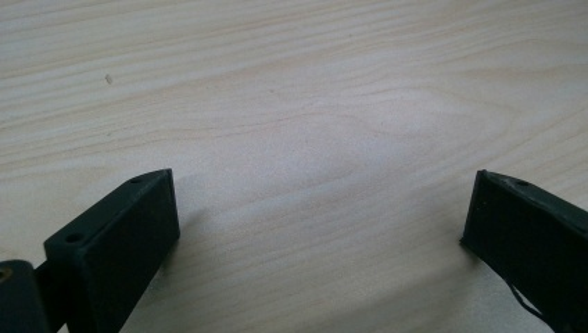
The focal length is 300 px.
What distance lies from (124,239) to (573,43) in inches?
7.49

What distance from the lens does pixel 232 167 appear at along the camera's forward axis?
10.8 cm

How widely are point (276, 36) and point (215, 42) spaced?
0.092ft

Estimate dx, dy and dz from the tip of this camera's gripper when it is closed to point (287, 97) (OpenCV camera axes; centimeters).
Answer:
(-1.3, -3.4, 1.0)

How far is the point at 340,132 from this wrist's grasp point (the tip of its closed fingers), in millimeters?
21

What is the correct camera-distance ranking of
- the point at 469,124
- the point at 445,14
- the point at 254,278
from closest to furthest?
the point at 254,278, the point at 469,124, the point at 445,14

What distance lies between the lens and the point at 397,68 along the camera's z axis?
0.13 m

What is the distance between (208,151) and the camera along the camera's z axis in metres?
0.11

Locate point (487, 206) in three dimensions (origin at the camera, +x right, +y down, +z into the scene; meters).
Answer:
(0.050, 0.010, 0.077)

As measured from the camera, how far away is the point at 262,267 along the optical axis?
9.3cm

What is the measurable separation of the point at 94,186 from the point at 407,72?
5.09 inches

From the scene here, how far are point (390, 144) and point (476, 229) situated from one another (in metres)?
0.04

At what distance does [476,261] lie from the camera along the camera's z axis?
0.305ft

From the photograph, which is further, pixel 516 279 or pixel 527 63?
pixel 527 63

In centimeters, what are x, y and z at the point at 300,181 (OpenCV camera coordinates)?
(0.3, 0.5, 10.6)

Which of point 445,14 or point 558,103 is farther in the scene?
point 445,14

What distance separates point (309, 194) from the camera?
0.340 feet

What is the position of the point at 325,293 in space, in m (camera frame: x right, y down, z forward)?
(0.010, 0.038, 0.090)

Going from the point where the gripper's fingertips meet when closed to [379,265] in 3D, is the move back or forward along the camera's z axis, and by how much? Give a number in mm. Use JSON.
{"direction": "back", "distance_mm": 20}

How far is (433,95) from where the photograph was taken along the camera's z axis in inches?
4.81

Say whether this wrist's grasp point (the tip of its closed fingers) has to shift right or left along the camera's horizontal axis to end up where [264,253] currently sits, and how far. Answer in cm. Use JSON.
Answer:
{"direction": "left", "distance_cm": 2.0}

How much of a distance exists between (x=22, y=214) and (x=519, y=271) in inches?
5.86

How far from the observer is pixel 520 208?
0.223 ft

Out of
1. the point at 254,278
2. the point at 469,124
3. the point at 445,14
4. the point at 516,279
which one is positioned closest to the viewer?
the point at 516,279

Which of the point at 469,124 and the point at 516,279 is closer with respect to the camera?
the point at 516,279

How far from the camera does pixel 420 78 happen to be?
0.413 ft

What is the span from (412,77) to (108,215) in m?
0.12
